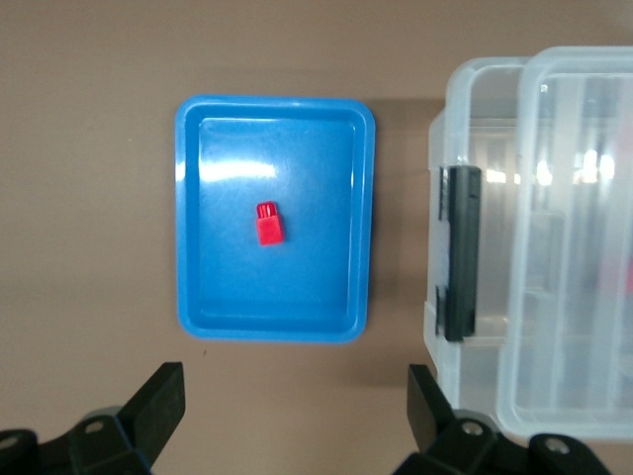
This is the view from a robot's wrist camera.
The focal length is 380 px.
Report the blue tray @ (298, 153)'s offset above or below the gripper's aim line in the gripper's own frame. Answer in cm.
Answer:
The gripper should go 15.2 centimetres up.
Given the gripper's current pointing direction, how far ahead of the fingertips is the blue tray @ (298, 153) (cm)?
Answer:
Looks like 38.5 centimetres.
